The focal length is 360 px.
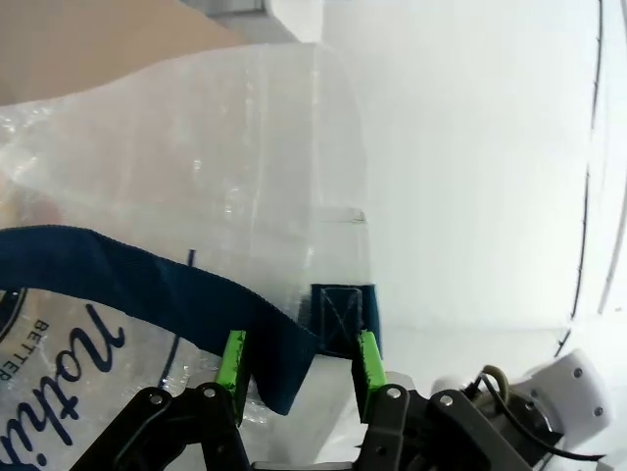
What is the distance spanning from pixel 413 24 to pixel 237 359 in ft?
3.323

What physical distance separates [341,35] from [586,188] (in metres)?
0.830

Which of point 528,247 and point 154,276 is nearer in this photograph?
point 154,276

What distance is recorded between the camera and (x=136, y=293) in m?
0.174

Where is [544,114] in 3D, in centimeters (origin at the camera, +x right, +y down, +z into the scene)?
(62.9, -34.3, 78.6)

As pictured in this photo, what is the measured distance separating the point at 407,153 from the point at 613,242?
0.713 metres

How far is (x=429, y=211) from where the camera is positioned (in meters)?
0.960

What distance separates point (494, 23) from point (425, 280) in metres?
0.773

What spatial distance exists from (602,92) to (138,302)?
1140mm

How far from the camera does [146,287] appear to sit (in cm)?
17.4

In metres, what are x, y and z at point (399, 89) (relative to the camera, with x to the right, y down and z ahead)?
(0.236, -0.414, 0.902)

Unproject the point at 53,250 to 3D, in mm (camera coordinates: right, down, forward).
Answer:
(-145, 6, 162)

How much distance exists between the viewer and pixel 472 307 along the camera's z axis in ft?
3.215

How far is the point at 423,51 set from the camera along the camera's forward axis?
0.857 meters

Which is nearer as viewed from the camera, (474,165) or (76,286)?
(76,286)

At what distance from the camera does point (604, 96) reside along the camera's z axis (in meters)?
0.698

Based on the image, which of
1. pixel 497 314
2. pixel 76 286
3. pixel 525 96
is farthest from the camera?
pixel 497 314

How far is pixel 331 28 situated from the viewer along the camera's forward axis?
0.900 meters

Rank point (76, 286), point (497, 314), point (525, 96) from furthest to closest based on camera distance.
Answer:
point (497, 314) > point (525, 96) > point (76, 286)

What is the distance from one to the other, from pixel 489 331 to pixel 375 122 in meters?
0.704

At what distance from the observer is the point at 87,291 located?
0.561 ft

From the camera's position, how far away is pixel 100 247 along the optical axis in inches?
6.71
